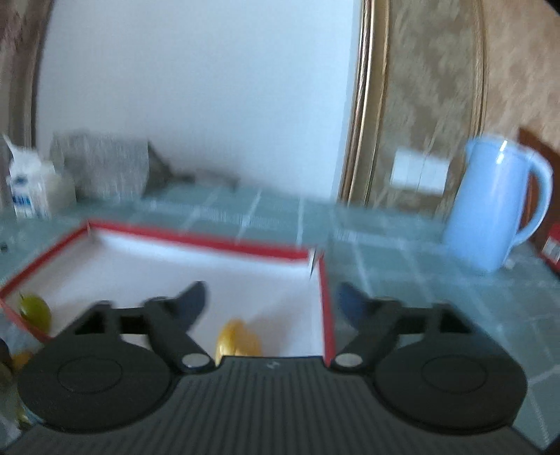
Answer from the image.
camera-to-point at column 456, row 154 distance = 0.590 m
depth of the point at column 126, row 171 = 0.463 m
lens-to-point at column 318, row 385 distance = 0.048 m
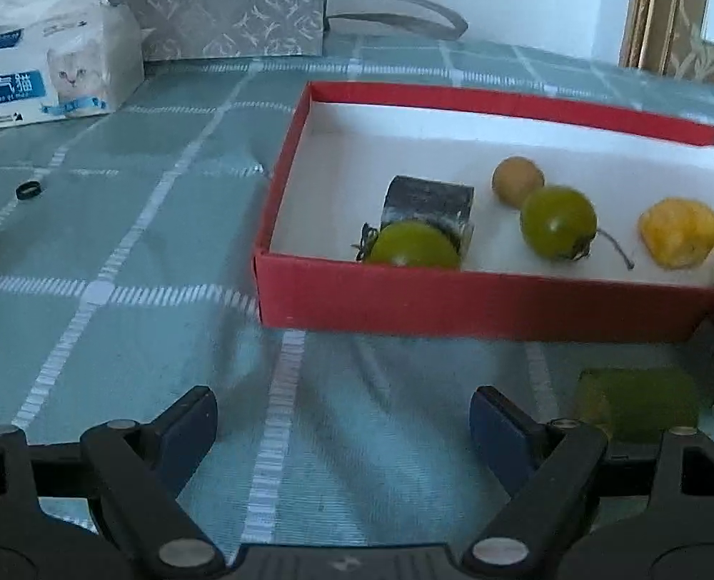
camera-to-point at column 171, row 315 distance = 0.202 m
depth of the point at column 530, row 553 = 0.062 m
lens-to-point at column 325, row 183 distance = 0.285 m
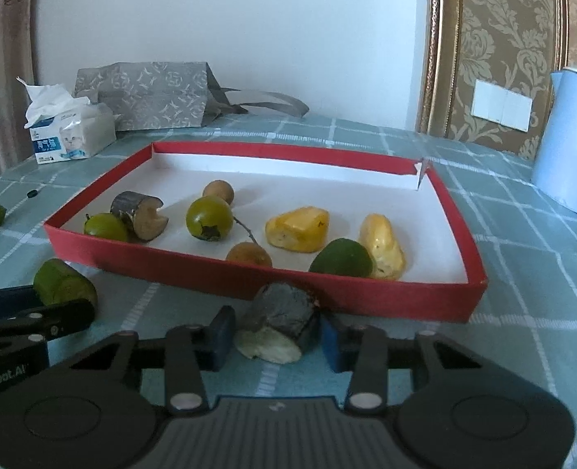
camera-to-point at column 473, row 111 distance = 0.584 m
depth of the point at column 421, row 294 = 0.159 m
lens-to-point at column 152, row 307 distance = 0.177 m
